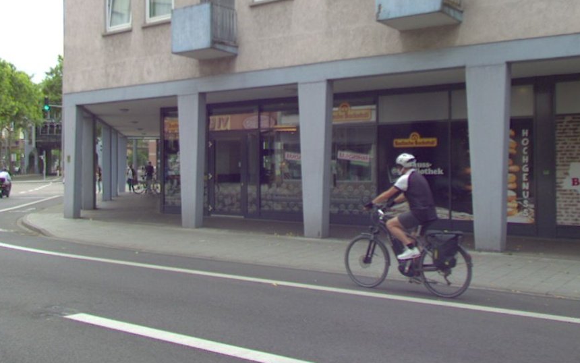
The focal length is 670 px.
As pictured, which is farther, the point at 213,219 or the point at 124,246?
the point at 213,219

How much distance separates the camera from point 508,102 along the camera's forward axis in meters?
12.5

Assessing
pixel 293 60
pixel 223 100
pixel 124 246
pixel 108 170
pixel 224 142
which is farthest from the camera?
pixel 108 170

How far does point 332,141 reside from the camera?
1490 centimetres

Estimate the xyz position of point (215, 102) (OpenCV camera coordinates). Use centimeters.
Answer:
(-230, -234, 2035)

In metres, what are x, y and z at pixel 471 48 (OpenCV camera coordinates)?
(3.34, -2.40, 12.75)

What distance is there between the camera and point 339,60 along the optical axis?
1438 cm

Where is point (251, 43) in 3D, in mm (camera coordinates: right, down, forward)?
(-937, -3168, 15732)

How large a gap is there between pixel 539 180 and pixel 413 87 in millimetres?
3602

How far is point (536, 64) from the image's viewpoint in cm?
1370

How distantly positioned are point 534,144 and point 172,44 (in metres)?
9.01

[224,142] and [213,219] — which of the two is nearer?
[213,219]

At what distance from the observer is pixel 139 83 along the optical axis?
18.0 meters

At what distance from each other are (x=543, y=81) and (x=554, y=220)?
2.89m

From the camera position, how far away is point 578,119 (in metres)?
14.6

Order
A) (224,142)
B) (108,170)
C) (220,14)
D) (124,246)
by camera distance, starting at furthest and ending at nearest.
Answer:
1. (108,170)
2. (224,142)
3. (220,14)
4. (124,246)

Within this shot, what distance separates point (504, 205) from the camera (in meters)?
12.5

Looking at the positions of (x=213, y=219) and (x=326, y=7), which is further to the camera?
(x=213, y=219)

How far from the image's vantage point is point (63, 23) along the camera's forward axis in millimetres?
19903

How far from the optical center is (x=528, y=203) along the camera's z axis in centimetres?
1520

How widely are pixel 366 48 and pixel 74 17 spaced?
10.1 meters

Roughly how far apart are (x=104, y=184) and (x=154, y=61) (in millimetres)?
14945

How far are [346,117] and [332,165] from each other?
322cm
